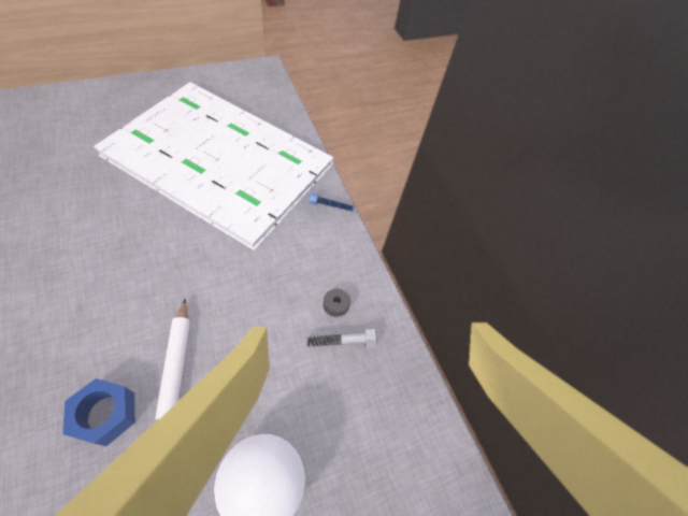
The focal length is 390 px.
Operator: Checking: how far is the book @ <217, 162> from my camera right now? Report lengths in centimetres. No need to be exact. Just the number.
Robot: 41
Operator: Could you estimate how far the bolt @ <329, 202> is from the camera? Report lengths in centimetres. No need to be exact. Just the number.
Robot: 40
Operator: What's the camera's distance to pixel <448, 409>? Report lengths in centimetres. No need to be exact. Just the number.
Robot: 31
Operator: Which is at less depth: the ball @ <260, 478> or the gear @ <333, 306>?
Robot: ball
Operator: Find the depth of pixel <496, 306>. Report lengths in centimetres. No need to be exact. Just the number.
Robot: 74
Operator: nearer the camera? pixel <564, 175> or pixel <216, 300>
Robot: pixel <216, 300>
